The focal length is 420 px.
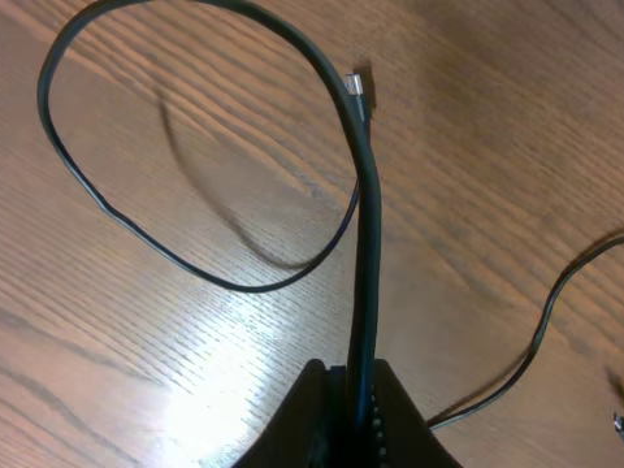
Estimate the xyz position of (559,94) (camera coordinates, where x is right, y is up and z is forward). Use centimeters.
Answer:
(17.3, 9.8, 27.9)

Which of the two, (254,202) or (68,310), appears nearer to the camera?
(254,202)

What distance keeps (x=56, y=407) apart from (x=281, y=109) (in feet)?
0.946

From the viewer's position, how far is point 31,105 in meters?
0.319

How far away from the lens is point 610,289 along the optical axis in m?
0.289

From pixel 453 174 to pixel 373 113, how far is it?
7.1 centimetres

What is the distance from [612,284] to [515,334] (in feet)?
0.261

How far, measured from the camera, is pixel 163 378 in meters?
0.332

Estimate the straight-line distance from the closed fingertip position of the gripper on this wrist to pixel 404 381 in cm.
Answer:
24.0

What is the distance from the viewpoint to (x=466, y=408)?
31.0cm

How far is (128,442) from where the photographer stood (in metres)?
0.342

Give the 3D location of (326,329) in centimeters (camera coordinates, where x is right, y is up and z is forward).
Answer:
(1.2, -7.1, 31.4)

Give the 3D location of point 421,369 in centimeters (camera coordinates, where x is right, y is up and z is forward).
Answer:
(8.3, -10.2, 31.0)

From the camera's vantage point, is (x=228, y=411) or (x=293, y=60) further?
(x=228, y=411)

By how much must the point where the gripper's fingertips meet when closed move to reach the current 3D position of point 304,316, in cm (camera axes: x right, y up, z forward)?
(-1.2, -2.7, 22.0)

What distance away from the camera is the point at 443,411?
1.024 ft

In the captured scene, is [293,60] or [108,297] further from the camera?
[108,297]

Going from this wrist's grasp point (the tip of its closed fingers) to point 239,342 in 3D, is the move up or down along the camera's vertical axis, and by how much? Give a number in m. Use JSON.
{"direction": "down", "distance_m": 0.048}

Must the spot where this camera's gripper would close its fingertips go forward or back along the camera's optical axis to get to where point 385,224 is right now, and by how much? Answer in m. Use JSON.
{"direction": "forward", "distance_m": 0.207}

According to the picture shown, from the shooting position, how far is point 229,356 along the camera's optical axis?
12.79 inches

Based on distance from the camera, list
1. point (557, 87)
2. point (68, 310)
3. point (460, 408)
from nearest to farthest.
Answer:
1. point (557, 87)
2. point (460, 408)
3. point (68, 310)

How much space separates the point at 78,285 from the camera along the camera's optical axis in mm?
331

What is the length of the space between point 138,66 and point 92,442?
289mm

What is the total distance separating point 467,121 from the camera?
28.8 centimetres

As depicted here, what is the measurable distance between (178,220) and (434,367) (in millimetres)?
218

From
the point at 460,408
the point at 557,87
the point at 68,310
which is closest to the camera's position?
the point at 557,87

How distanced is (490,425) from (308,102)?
27.6 cm
